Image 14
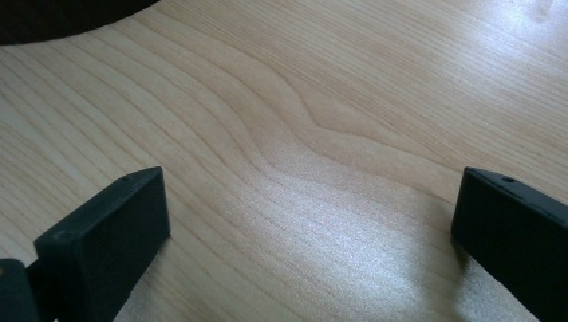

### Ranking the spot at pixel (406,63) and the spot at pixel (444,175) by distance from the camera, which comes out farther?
The spot at pixel (406,63)

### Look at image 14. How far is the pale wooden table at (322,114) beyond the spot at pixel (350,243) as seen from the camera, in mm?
20 millimeters

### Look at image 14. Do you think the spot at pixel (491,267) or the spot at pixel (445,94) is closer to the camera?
The spot at pixel (491,267)

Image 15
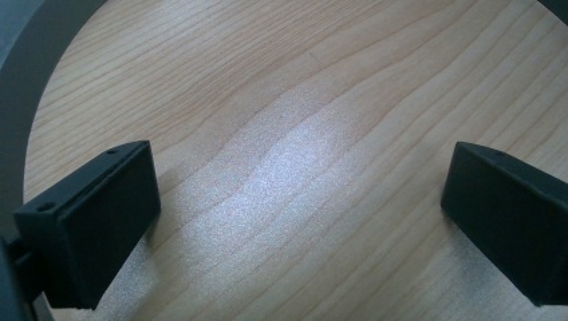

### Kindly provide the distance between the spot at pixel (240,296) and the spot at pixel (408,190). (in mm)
64 millimeters

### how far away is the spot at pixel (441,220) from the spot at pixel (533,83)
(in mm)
75 millimeters

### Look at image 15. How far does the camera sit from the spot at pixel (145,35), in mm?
122 millimeters

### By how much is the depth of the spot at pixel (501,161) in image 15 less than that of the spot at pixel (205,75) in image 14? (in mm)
57 millimeters

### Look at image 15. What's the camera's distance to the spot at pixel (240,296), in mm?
85 millimeters

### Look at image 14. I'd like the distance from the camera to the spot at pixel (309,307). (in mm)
92 millimeters

